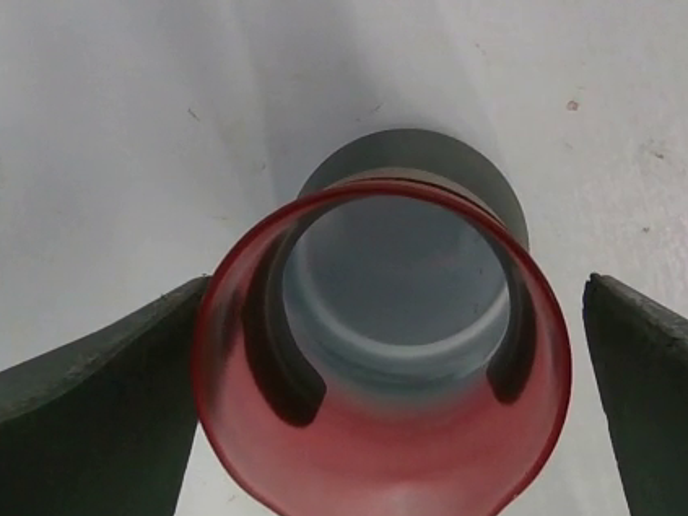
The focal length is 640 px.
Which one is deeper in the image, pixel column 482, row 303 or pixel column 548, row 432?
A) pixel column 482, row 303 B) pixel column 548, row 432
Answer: A) pixel column 482, row 303
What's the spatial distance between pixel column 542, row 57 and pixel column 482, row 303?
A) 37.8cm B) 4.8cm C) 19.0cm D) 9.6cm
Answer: D) 9.6cm
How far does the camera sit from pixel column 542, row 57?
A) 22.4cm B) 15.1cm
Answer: A) 22.4cm
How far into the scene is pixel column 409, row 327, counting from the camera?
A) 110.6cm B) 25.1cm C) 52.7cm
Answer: B) 25.1cm
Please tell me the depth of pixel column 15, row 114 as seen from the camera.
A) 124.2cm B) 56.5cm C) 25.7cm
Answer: C) 25.7cm
